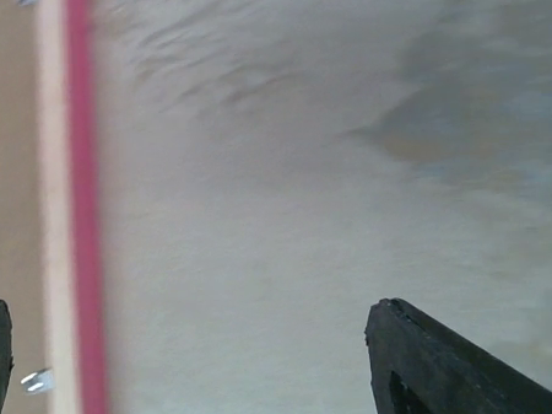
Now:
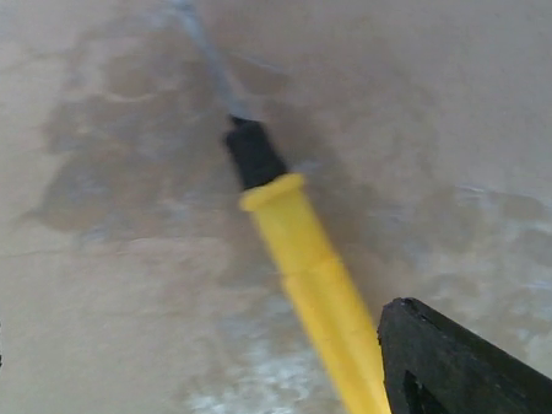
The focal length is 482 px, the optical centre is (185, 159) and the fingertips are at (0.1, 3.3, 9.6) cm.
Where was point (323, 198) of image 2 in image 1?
out of view
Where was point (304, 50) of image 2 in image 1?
out of view
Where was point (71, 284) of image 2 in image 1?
[385, 212]
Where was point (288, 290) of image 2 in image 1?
out of view
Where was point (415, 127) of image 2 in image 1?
out of view
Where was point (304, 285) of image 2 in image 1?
out of view
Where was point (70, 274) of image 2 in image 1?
[387, 202]
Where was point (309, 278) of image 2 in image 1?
out of view
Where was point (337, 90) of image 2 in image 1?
out of view
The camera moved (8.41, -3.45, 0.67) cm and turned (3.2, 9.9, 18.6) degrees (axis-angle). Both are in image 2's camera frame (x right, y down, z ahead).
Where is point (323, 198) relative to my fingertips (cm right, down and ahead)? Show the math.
In image 1: out of view, so can't triangulate
Estimated depth: about 14.6 cm
Right of the camera = (x - centre x) * depth / focal length = (323 - 185) * 14.6 / 482 = 4.2 cm
Down from the camera = (y - centre y) * depth / focal length = (198 - 159) * 14.6 / 482 = 1.2 cm
From the fingertips = (right, down, depth) - fingertips = (4.2, 1.2, 14.6) - (0.1, 3.3, 9.6) = (4.1, -2.1, 5.0) cm
Between the fingers? no
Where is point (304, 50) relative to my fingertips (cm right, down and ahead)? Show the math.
In image 1: out of view, so can't triangulate
Estimated depth: about 15.0 cm
Right of the camera = (x - centre x) * depth / focal length = (304 - 185) * 15.0 / 482 = 3.7 cm
Down from the camera = (y - centre y) * depth / focal length = (50 - 159) * 15.0 / 482 = -3.4 cm
From the fingertips = (right, down, depth) - fingertips = (3.7, -3.4, 15.0) - (0.1, 3.3, 9.6) = (3.6, -6.7, 5.4) cm
Between the fingers? no
